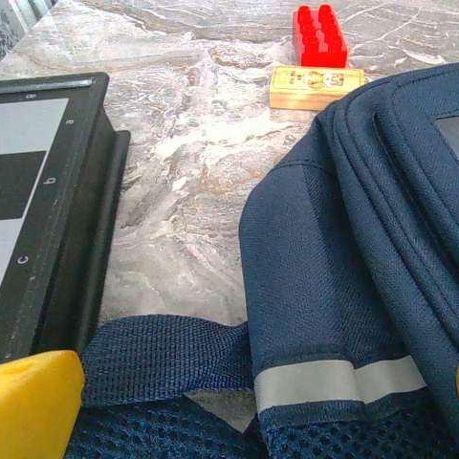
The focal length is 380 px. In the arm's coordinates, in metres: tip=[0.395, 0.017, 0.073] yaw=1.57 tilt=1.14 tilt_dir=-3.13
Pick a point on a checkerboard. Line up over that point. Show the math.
Checkerboard: pixel (19, 191)
Spot straight below the gripper: (267, 386)
Offset right in the picture ≈ -0.103 m
Offset up in the picture ≈ 0.077 m
Picture right, in the arm's axes = (cos(yaw), sin(yaw)) = (cos(1.57), sin(1.57)) = (0.001, 1.000)
Picture up, in the arm's axes = (-sin(yaw), cos(yaw)) = (-1.000, 0.001)
Move = offset right × picture right + offset up × picture up = -0.103 × (0.001, 1.000) + 0.077 × (-1.000, 0.001) = (-0.077, -0.103) m
New position = tip + move = (0.395, 0.017) + (-0.077, -0.103) = (0.318, -0.086) m
Distance to move = √((-0.077)² + (-0.103)²) = 0.129 m
Lined up to begin with (within 0.02 m)? 0.129 ≥ 0.02, so no
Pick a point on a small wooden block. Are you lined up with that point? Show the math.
Small wooden block: pixel (316, 86)
Spot straight below the gripper: (267, 386)
Offset right in the picture ≈ 0.031 m
Offset up in the picture ≈ 0.190 m
Picture right, in the arm's axes = (cos(yaw), sin(yaw)) = (cos(1.57), sin(1.57)) = (0.001, 1.000)
Picture up, in the arm's axes = (-sin(yaw), cos(yaw)) = (-1.000, 0.001)
Move = offset right × picture right + offset up × picture up = 0.031 × (0.001, 1.000) + 0.190 × (-1.000, 0.001) = (-0.190, 0.031) m
New position = tip + move = (0.395, 0.017) + (-0.190, 0.031) = (0.205, 0.048) m
Distance to move = √((-0.190)² + 0.031²) = 0.193 m
Lined up (within 0.02 m)? 0.193 ≥ 0.02, so no
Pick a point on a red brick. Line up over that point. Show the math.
Red brick: pixel (319, 36)
Spot straight below the gripper: (267, 386)
Offset right in the picture ≈ 0.038 m
Offset up in the picture ≈ 0.244 m
Picture right, in the arm's axes = (cos(yaw), sin(yaw)) = (cos(1.57), sin(1.57)) = (0.001, 1.000)
Picture up, in the arm's axes = (-sin(yaw), cos(yaw)) = (-1.000, 0.001)
Move = offset right × picture right + offset up × picture up = 0.038 × (0.001, 1.000) + 0.244 × (-1.000, 0.001) = (-0.244, 0.038) m
New position = tip + move = (0.395, 0.017) + (-0.244, 0.038) = (0.151, 0.055) m
Distance to move = √((-0.244)² + 0.038²) = 0.247 m
Lined up to begin with (within 0.02 m)? 0.247 ≥ 0.02, so no
